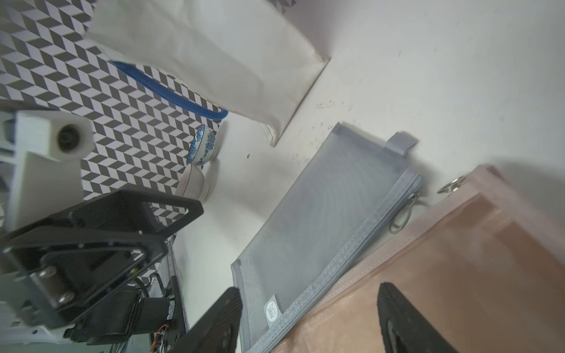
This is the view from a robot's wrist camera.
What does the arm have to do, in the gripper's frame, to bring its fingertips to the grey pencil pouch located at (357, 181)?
Reaching the grey pencil pouch located at (357, 181) means the fingers travel 57 mm to the right, 5 mm up and 110 mm forward.
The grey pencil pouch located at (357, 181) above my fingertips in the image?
Yes.
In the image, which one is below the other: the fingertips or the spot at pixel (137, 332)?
The spot at pixel (137, 332) appears below the fingertips in the image.
